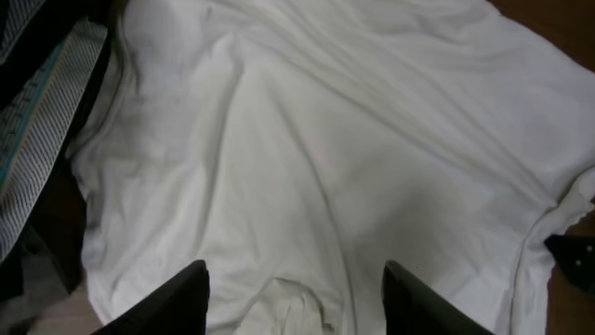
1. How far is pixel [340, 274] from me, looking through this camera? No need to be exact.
33 centimetres
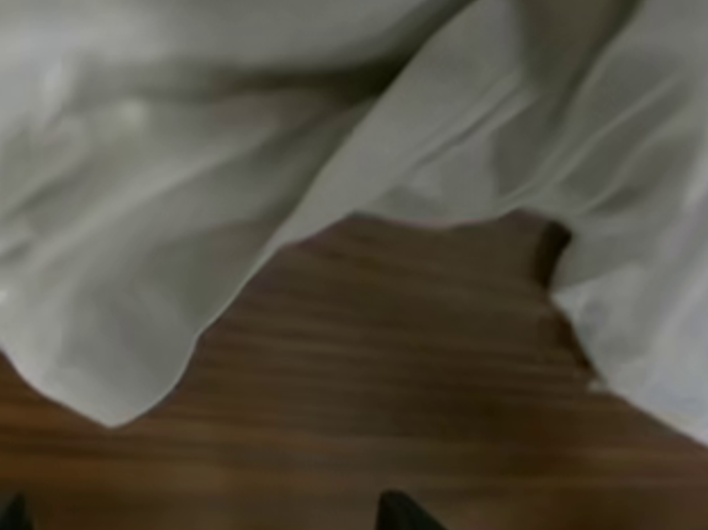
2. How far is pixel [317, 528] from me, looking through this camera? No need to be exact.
31 centimetres
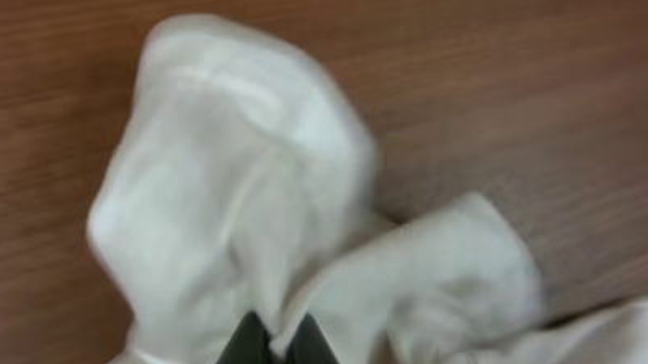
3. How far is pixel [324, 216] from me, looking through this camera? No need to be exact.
15 centimetres
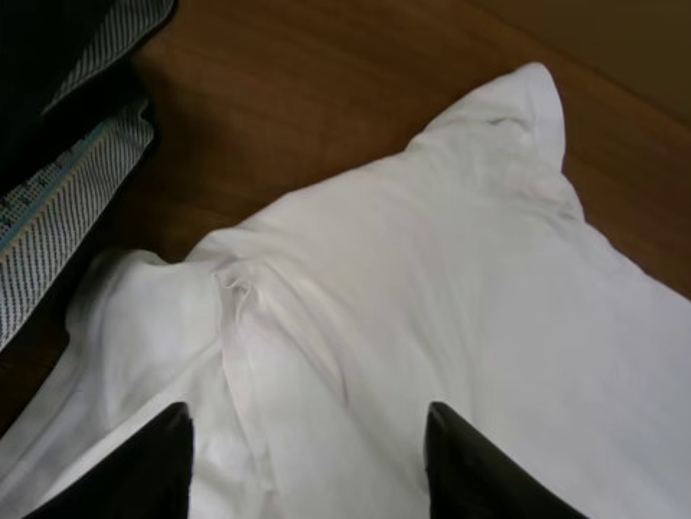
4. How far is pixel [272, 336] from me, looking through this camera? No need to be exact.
26 centimetres
